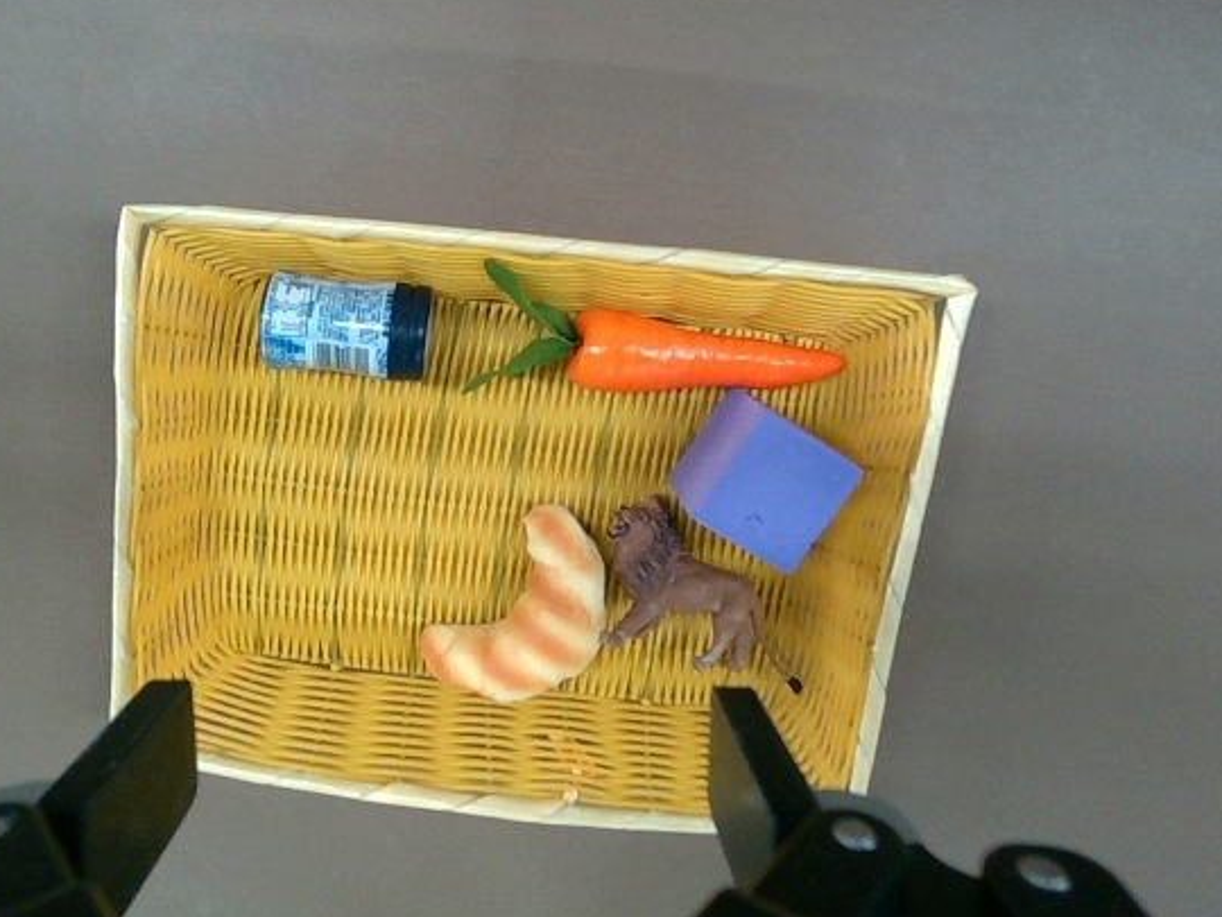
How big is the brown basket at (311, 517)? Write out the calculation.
Real size ≈ 38.1 cm
Edge pixels: (117, 490), (911, 562)
Size in pixels = √((911 − 117)² + (562 − 490)²) = 797 px
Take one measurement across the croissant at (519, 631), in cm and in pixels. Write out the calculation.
Real size ≈ 10.5 cm
Edge pixels: (468, 690), (595, 545)
Size in pixels = √((595 − 468)² + (690 − 545)²) = 193 px
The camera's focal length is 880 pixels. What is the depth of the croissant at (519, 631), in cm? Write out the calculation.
Distance from the camera = focal length × real size ÷ size in pixels = 880 × 10.5 ÷ 193 = 47.9 cm
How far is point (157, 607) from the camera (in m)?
0.452
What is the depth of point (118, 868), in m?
0.120
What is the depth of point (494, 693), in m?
0.468
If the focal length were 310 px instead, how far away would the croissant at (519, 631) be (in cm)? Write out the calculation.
Distance from the camera = focal length × real size ÷ size in pixels = 310 × 10.5 ÷ 193 = 16.9 cm
